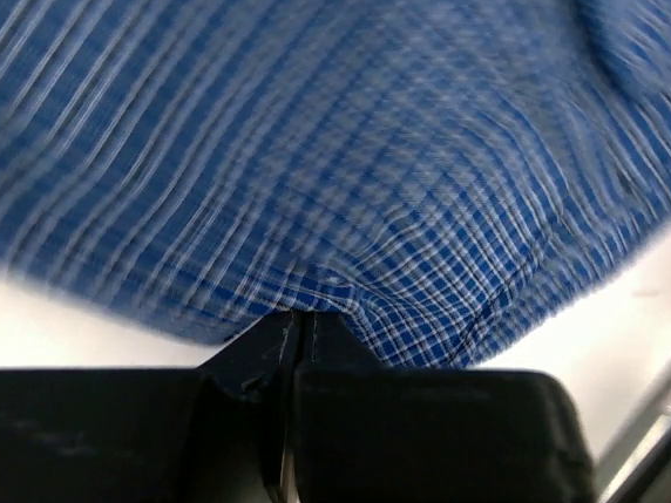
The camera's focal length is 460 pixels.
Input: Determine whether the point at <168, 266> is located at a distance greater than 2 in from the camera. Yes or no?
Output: yes
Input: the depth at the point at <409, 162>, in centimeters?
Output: approximately 12.9 cm
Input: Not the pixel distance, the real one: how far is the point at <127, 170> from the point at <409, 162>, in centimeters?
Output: approximately 7.5 cm
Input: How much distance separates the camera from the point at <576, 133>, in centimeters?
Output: approximately 14.1 cm
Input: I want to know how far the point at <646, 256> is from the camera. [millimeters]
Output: approximately 183 mm
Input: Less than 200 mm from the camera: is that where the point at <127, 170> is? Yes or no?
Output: yes
